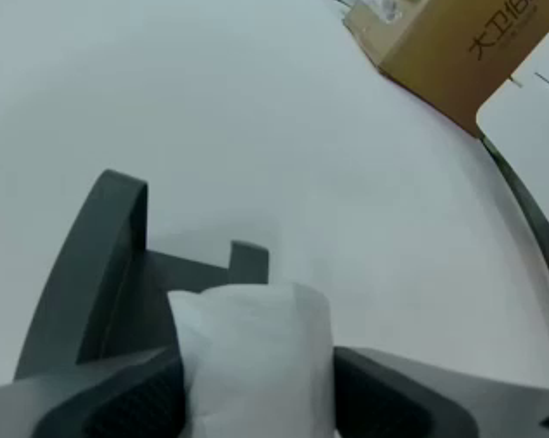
Estimate, in the real 3D scene, the distance from the spot at pixel x=193, y=244 to the white toilet paper roll at x=250, y=425.
Answer:
About 152 mm.
How much is the distance from the spot at pixel x=404, y=243 to the spot at pixel x=430, y=196?
Answer:
My estimate is 162 mm.
What's the spatial distance between the spot at pixel x=23, y=326 and the spot at pixel x=87, y=108?
Answer:
That's roughly 212 mm.
Is distance camera to the spot at pixel x=193, y=244 smaller than 84 mm?
Answer:
no
Which is farther out, the spot at pixel x=258, y=83 or the white toilet paper roll at x=250, y=425?
Answer:
the spot at pixel x=258, y=83
Which of these two is further from the camera: the spot at pixel x=87, y=108, the spot at pixel x=404, y=243?
Answer:
The spot at pixel x=404, y=243 is deeper.
